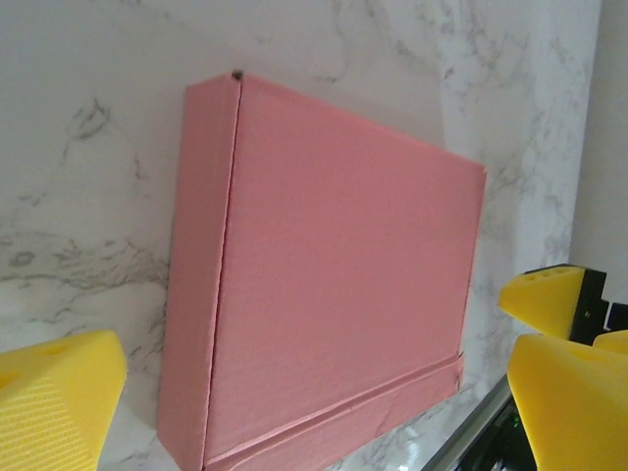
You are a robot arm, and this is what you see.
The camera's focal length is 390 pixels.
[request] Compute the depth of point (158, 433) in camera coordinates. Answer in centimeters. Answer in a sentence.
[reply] Seen from the camera, point (158, 433) lies at a depth of 14.2 cm.
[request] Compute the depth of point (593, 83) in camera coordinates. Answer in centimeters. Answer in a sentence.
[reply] Seen from the camera, point (593, 83) lies at a depth of 57.1 cm.
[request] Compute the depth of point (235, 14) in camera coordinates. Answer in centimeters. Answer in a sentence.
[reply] Seen from the camera, point (235, 14) lies at a depth of 14.2 cm.
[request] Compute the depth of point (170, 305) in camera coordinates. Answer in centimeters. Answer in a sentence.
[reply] Seen from the camera, point (170, 305) lies at a depth of 13.7 cm.
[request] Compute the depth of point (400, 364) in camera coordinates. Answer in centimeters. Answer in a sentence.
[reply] Seen from the camera, point (400, 364) lies at a depth of 20.7 cm.
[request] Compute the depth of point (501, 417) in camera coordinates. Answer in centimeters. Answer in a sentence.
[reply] Seen from the camera, point (501, 417) lies at a depth of 43.4 cm.
